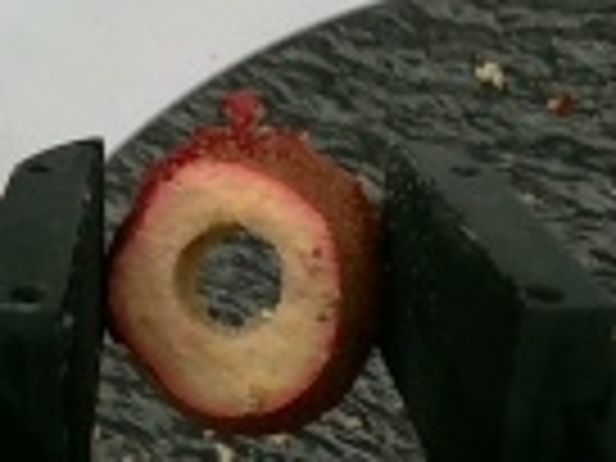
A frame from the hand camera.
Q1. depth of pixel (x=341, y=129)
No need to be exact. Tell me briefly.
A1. That's 8in.

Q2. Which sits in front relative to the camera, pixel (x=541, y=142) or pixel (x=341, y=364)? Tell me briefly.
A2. Looks like pixel (x=341, y=364).

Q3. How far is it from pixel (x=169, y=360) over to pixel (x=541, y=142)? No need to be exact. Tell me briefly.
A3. Around 4in, point to point.

